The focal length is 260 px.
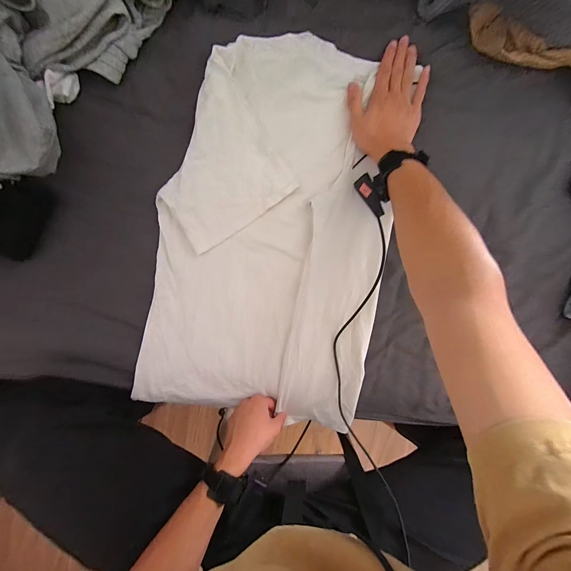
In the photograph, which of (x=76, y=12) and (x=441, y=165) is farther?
(x=441, y=165)

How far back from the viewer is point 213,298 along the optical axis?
0.485 m

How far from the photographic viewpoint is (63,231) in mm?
506

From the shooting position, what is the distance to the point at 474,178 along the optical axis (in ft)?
1.506

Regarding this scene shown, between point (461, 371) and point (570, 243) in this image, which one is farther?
point (570, 243)

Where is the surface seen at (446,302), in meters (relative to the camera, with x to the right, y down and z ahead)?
(0.159, 0.017, 0.255)

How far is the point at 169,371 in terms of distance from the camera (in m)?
0.475

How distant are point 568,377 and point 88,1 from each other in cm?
100.6

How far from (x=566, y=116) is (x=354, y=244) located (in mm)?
413

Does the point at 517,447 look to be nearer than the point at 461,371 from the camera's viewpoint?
Yes

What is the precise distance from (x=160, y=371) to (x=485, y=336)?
484mm

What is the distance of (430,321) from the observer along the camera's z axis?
0.266 m

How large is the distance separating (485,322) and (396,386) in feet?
1.131

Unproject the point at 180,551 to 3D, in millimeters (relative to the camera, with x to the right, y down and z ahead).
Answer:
(-135, 342, 333)

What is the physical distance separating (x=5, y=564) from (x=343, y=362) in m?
1.672

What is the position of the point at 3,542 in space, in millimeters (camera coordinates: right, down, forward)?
(-1141, 1040, 1048)

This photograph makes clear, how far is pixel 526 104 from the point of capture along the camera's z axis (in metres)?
0.441

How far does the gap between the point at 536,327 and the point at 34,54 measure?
0.920 metres

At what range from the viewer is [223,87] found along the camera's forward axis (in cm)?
40.2

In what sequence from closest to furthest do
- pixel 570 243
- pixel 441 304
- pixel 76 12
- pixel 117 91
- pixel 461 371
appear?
pixel 461 371 < pixel 441 304 < pixel 76 12 < pixel 117 91 < pixel 570 243

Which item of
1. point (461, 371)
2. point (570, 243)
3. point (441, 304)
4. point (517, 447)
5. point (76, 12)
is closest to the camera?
point (517, 447)

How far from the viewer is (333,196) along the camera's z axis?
0.447 meters

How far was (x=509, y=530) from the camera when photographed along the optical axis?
0.540 feet
